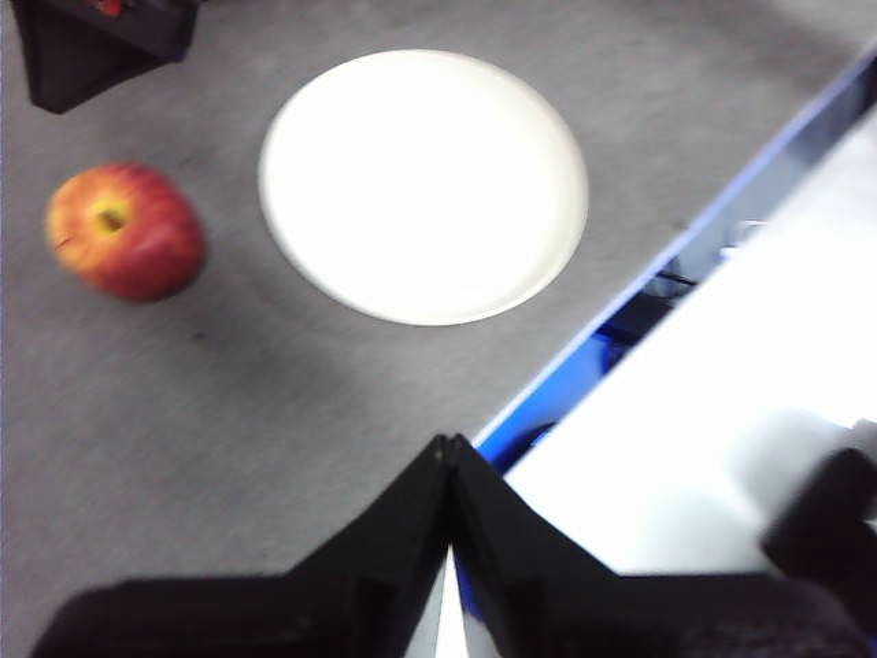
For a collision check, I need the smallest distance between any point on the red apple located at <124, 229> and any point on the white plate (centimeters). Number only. 3.7
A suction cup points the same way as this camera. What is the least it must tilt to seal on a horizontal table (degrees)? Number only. 21
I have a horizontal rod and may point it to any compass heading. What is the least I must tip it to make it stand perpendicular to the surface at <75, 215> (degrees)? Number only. 81
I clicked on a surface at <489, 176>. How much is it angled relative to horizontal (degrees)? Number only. 2
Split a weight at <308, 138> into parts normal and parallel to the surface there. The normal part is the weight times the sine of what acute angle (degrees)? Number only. 69
